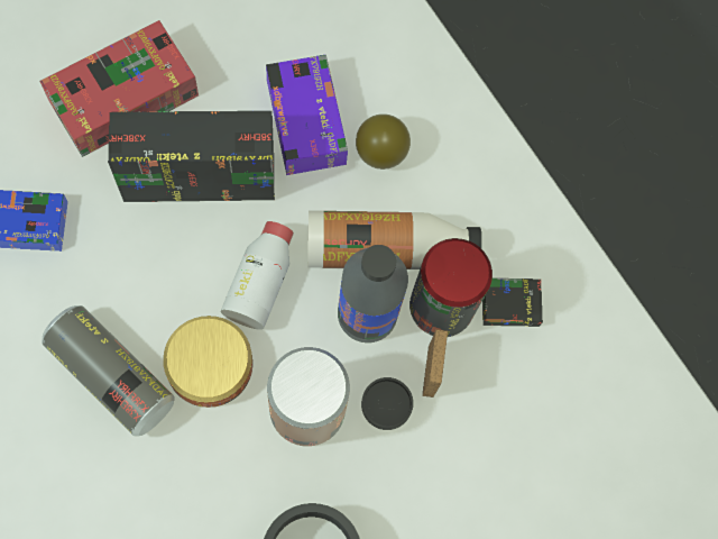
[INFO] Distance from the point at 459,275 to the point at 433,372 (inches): 3.8 inches
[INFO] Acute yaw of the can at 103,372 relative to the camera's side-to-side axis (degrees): 43 deg
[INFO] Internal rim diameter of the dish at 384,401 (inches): 1.8 inches
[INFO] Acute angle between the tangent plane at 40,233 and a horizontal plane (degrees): 0 deg
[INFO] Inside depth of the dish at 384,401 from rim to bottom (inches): 0.3 inches
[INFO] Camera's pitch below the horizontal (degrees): 72 deg
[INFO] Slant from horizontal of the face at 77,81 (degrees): 0 deg
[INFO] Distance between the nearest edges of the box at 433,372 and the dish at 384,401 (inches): 0.4 inches
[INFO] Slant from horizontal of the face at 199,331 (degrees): 0 deg
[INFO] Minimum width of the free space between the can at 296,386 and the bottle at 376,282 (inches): 1.8 inches
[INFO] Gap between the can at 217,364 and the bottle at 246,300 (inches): 0.3 inches
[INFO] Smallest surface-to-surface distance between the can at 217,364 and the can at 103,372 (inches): 0.2 inches
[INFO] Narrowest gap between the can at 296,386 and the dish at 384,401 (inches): 0.6 inches
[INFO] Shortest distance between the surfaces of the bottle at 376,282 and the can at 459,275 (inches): 0.5 inches
